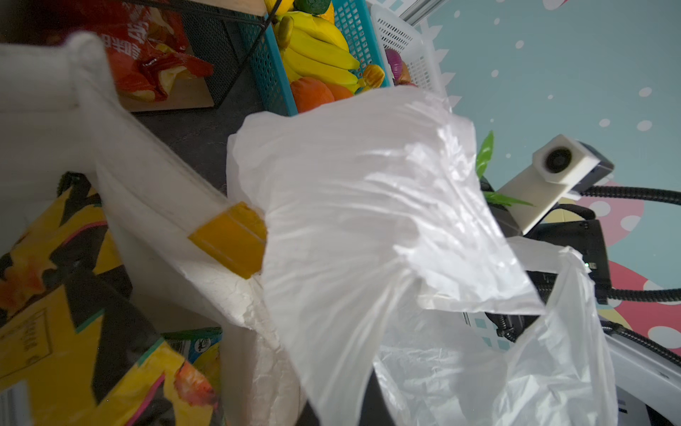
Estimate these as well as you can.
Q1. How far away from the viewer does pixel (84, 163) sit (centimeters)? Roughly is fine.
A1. 15

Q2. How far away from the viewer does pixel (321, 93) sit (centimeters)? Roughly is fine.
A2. 32

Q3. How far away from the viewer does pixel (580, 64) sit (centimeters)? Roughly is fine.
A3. 48

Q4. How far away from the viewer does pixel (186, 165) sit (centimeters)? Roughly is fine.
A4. 9

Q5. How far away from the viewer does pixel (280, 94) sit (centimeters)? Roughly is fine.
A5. 31

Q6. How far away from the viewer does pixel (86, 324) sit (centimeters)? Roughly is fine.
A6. 10

